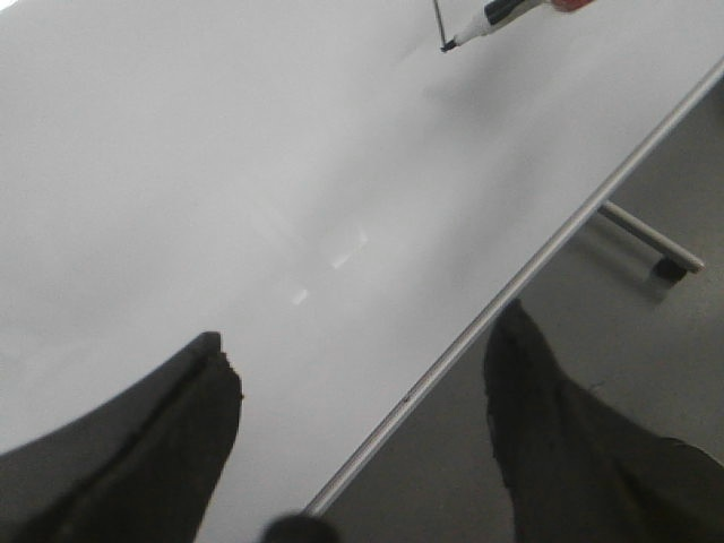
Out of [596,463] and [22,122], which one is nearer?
[596,463]

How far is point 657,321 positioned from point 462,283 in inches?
34.35

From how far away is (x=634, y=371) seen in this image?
1096 mm

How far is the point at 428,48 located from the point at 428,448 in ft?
2.865

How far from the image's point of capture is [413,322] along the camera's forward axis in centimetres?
42.4

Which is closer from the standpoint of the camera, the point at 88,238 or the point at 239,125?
the point at 88,238

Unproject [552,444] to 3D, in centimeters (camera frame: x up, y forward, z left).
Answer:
(-3.1, 8.6, -2.9)

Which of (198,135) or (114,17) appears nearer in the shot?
(114,17)

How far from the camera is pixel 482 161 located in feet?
1.379

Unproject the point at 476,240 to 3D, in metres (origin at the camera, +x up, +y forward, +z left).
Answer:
(0.005, 0.440, -0.090)

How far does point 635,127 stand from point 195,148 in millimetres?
405

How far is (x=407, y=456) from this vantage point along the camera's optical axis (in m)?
1.062

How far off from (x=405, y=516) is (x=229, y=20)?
0.955m

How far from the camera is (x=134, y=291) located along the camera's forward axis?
29.9cm

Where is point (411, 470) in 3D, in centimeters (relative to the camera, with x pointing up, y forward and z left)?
(-42.1, 105.0, -9.1)

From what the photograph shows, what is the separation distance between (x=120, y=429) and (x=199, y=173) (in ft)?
0.789

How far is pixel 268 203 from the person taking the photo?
1.084 ft

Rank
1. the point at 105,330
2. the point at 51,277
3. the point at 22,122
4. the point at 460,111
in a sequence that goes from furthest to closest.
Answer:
1. the point at 460,111
2. the point at 105,330
3. the point at 51,277
4. the point at 22,122

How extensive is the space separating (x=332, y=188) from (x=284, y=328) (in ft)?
0.313

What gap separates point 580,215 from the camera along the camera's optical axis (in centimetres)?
49.9

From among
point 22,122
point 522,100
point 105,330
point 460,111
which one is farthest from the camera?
point 522,100

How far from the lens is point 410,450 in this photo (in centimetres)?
106.5

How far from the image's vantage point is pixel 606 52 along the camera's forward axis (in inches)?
18.16
